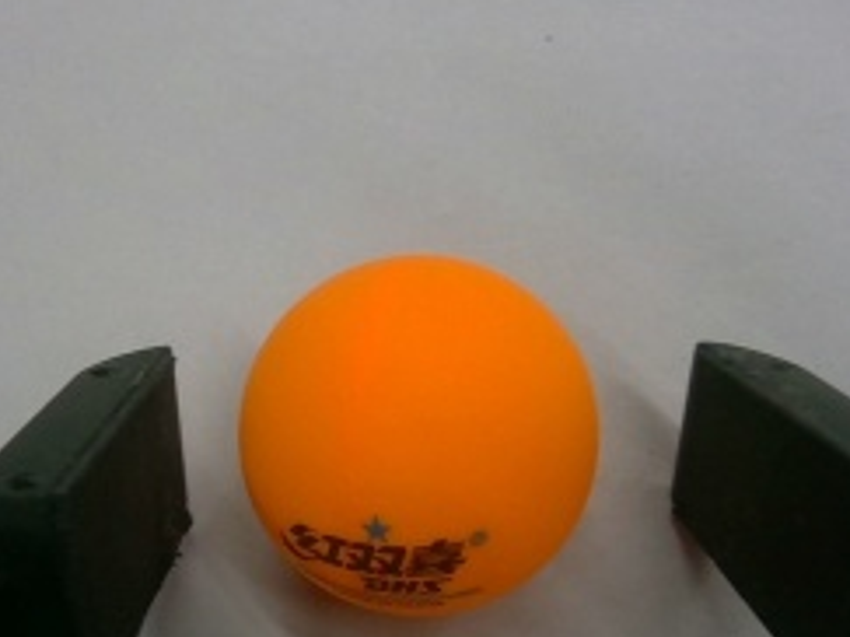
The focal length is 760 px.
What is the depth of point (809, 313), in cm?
11.1
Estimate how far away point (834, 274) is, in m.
0.113
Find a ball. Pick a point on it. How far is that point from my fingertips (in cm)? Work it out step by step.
Where the fingertips would meet: pixel (436, 456), depth ≈ 11.2 cm
Ball: pixel (421, 414), depth ≈ 7.2 cm
Forward = object depth − fingertip depth = 7.2 − 11.2 = -4.0 cm
Right of the fingertips ≈ -0.5 cm
Down from the fingertips ≈ -0.6 cm
Distance = √(forward² + right² + down²) = √((-4.0)² + (-0.5)² + (-0.6)²) = 4.1 cm
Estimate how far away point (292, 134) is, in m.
0.129
